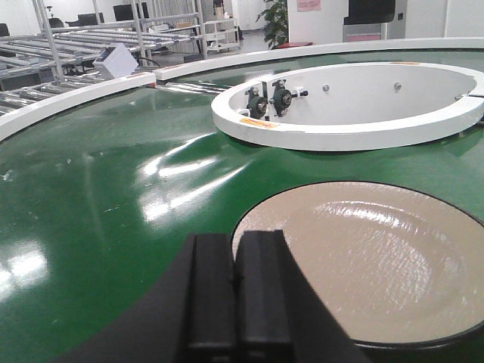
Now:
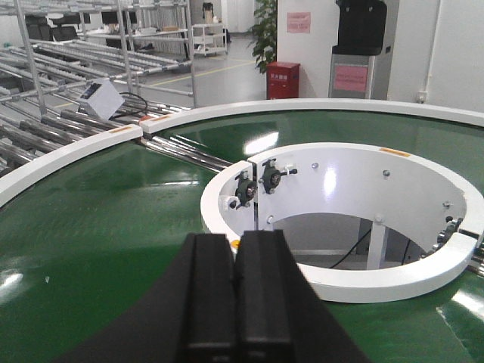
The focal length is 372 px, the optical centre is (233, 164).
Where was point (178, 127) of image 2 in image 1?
[191, 75]
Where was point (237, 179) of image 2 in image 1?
[247, 95]
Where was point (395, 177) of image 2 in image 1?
[406, 88]
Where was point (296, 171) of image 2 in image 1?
[306, 93]
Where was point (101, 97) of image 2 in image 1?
[116, 60]
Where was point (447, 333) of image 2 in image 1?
[456, 160]
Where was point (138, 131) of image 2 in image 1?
[151, 76]
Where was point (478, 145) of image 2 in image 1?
out of view
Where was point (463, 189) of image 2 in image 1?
[472, 75]
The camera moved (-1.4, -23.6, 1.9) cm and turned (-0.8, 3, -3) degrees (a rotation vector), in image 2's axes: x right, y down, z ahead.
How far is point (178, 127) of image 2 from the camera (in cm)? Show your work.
In image 1: (191, 75)
Lens distortion: small
Without the rotation = (191, 75) rotated by (0.8, -3, 3) degrees = (176, 66)
Shift in y = 66 − 127 = -61 px
Pixels from centre = 66 − 164 = -98 px
Depth = (focal length × move down − pixels from centre × move ahead) / shift = (372 × (-23.6) − (-98) × 1.9) / (-61) = (-8779.2 − (-186.2)) / (-61) = -8593 / (-61) = 140.9 cm
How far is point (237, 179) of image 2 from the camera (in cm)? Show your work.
In image 1: (247, 95)
Lens distortion: small
Without the rotation = (247, 95) rotated by (0.8, -3, 3) degrees = (231, 90)
Shift in y = 90 − 179 = -89 px
Pixels from centre = 90 − 164 = -74 px
Depth = (focal length × move down − pixels from centre × move ahead) / shift = (372 × (-23.6) − (-74) × 1.9) / (-89) = (-8779.2 − (-140.6)) / (-89) = -8638.6 / (-89) = 97.1 cm
